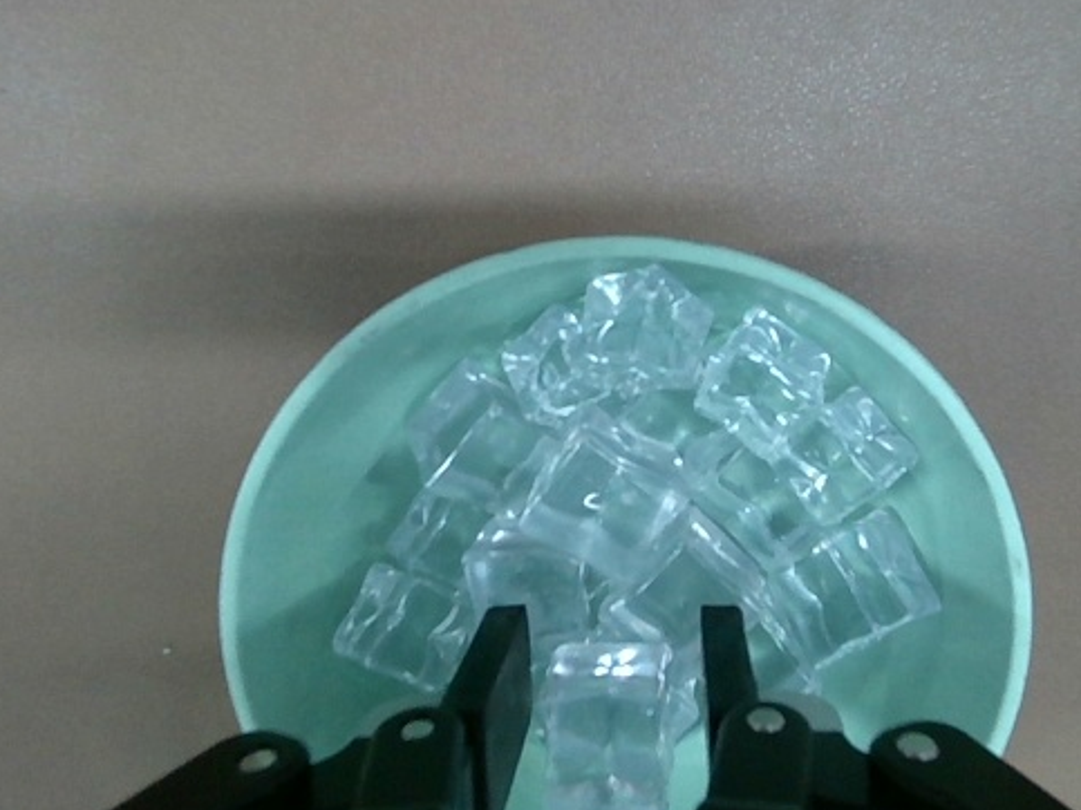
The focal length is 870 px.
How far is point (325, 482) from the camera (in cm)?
15.4
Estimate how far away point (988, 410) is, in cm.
18.9
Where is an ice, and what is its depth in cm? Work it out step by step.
Position in the image: (607, 692)
Edge pixels: (544, 729), (670, 729)
Span in the image = 670 - 544 = 126 px
Physical span ≈ 2.3 cm
Depth = focal length × physical span / span in the image = 870 × 2.3 / 126 = 15.9 cm
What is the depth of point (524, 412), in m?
0.167
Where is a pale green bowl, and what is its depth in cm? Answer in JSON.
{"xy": [330, 482], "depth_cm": 15.4}
